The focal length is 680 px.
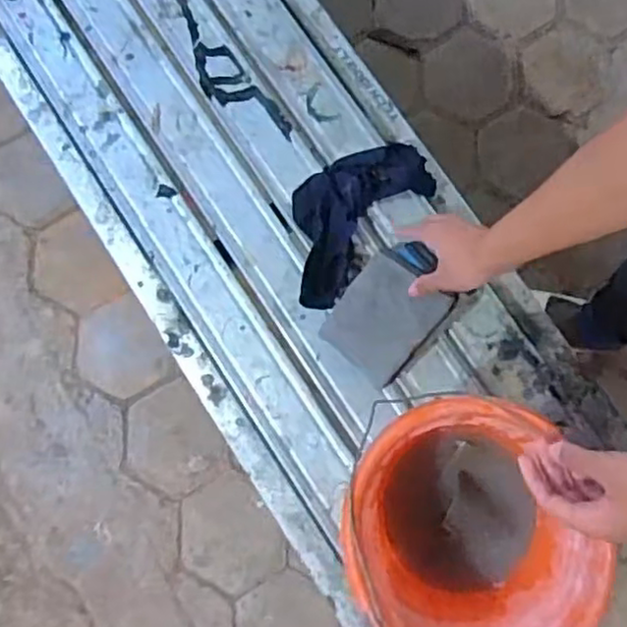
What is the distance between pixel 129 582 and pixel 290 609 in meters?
0.302

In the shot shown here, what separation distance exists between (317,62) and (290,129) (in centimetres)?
10.1

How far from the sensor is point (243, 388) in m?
0.813

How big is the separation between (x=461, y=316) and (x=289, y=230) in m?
0.233

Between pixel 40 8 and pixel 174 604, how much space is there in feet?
3.378

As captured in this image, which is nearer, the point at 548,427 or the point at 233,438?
the point at 548,427

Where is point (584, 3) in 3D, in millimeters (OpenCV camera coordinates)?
(566, -647, 1307)

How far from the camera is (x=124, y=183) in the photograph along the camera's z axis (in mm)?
841

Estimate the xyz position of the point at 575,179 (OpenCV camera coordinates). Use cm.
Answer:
(19.4, -10.0, 48.1)

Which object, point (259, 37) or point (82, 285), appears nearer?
point (259, 37)

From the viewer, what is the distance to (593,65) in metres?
1.302

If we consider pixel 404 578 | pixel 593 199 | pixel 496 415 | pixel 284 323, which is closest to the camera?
pixel 593 199

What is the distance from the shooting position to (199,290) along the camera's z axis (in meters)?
0.823

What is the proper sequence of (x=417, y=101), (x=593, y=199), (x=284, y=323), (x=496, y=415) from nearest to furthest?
(x=593, y=199), (x=496, y=415), (x=284, y=323), (x=417, y=101)

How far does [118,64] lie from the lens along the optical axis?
84.7 centimetres

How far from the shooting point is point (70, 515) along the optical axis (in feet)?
4.427

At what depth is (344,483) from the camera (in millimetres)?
791

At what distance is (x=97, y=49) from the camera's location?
0.848 m

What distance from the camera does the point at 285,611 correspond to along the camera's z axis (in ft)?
4.236

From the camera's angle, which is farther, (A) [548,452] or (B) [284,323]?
(B) [284,323]

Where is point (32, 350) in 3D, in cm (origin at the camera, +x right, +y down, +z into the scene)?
(-53.4, 6.3, 134.5)

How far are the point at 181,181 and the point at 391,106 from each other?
0.944 feet

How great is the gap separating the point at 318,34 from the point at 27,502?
1032 millimetres
